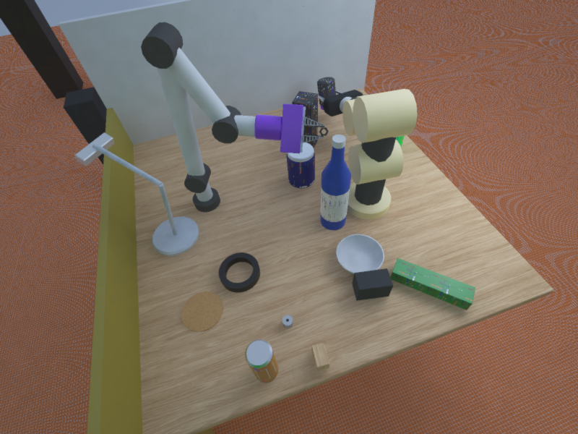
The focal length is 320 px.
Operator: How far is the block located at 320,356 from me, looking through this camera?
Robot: 680 mm
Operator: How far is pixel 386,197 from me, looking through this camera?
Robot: 948 mm
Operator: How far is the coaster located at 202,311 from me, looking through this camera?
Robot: 794 mm
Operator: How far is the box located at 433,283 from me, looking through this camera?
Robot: 766 mm
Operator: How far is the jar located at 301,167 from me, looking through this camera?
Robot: 964 mm
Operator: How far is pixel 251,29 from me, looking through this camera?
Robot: 1080 mm
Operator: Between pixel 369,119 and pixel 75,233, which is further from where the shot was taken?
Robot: pixel 75,233
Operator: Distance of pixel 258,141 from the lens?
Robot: 1212 mm
